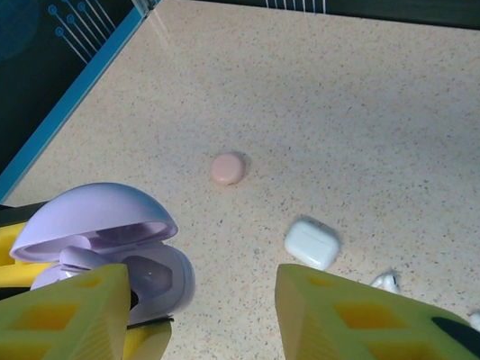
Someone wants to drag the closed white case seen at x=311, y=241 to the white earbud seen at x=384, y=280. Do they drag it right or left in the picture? right
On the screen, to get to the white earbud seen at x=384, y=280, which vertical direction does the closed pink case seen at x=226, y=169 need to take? down
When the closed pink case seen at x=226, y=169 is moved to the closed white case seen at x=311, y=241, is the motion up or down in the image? down
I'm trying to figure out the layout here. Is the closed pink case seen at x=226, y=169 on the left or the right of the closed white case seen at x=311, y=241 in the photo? left
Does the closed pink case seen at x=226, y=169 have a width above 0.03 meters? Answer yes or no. yes
